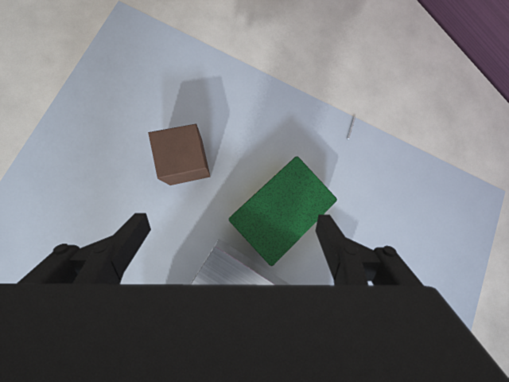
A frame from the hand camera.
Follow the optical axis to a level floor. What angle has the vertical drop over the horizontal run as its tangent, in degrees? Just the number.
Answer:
80
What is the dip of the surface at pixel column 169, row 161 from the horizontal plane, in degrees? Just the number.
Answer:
0
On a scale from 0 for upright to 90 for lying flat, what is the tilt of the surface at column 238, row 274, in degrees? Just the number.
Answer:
90
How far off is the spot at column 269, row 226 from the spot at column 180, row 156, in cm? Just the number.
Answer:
10.8
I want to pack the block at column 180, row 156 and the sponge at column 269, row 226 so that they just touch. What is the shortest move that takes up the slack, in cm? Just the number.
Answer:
4.8
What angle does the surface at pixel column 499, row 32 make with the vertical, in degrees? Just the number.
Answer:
0
